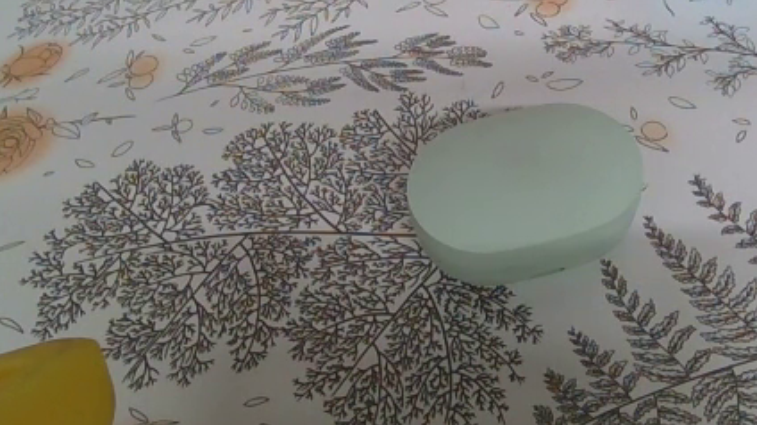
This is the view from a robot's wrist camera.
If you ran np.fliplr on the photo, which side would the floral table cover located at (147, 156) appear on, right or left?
Right

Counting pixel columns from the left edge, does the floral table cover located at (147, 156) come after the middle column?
No

